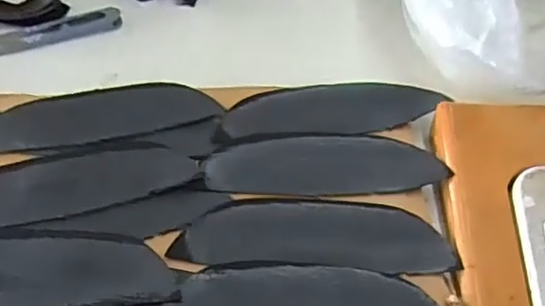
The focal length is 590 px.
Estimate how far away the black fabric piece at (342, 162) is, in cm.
34.7
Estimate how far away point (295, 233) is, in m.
0.318
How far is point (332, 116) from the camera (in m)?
0.373
